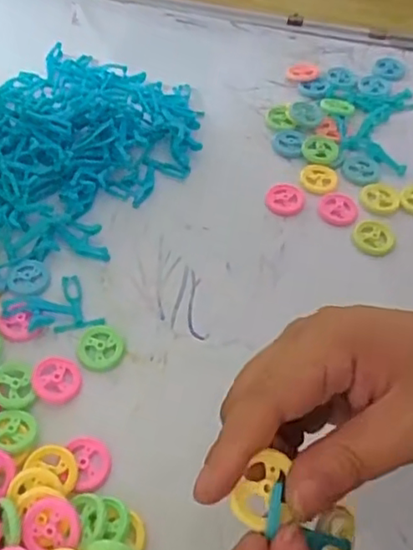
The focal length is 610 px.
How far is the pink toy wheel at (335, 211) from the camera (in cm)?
46.8
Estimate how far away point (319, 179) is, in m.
0.487
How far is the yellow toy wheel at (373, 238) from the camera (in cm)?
45.2
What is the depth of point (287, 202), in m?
0.473
